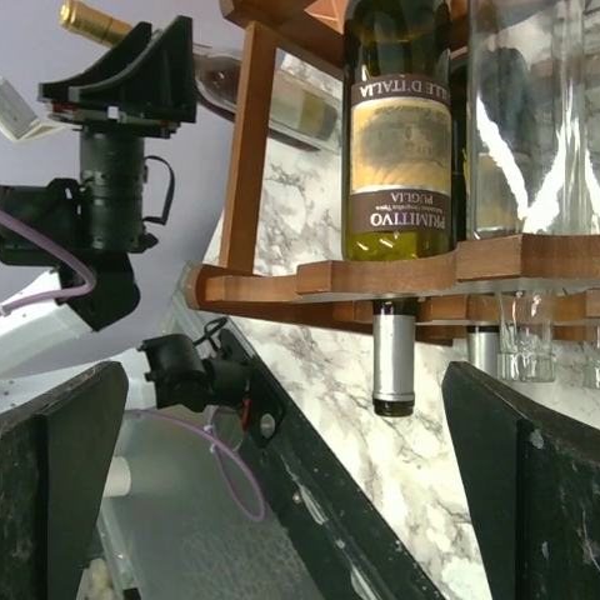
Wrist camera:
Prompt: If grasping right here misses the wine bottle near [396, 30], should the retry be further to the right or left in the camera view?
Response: right

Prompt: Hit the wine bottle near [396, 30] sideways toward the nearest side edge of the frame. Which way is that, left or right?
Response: right

